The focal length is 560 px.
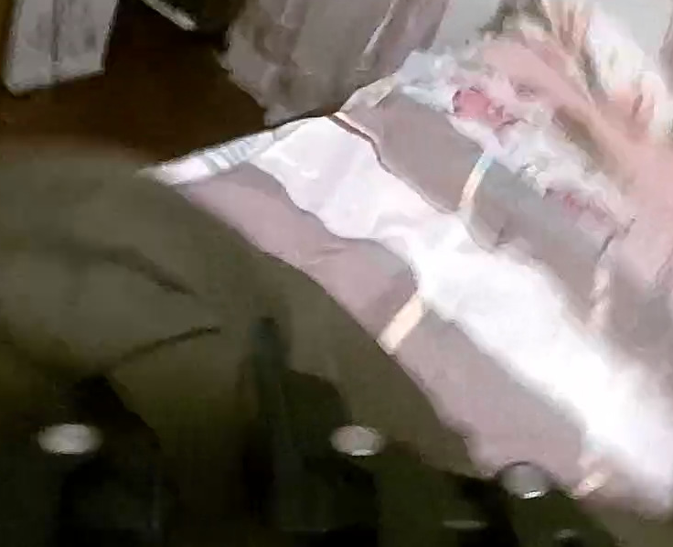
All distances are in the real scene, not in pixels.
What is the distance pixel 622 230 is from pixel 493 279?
1.305 feet

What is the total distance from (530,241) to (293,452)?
56.2cm

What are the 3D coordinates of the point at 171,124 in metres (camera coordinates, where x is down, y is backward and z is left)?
(-0.397, -1.415, 0.437)

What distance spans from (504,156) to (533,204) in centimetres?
10.2

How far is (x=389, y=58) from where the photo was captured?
5.040 ft

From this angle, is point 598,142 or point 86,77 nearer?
point 598,142

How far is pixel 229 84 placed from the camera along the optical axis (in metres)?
1.70

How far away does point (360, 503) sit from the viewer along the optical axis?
0.08 metres

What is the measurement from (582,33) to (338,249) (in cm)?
92.7

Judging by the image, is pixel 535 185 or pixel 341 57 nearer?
pixel 535 185

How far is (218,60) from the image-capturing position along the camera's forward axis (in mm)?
1740

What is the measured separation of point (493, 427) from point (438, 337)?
0.263 feet

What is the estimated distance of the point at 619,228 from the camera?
76.9 centimetres

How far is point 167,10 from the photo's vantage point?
5.095 feet

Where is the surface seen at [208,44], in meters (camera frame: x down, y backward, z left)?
(-0.741, -1.675, 0.398)

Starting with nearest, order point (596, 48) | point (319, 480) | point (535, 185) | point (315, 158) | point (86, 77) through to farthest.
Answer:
point (319, 480)
point (315, 158)
point (535, 185)
point (596, 48)
point (86, 77)

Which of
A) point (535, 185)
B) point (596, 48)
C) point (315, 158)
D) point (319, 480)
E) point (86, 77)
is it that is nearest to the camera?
point (319, 480)

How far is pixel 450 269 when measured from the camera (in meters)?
0.48

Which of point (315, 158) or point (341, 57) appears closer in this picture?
point (315, 158)

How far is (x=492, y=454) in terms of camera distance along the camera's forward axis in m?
0.36

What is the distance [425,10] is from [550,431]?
1.38 meters

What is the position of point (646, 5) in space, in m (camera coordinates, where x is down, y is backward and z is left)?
(-0.662, -1.236, -0.895)

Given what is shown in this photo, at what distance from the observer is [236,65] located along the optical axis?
1.71 m
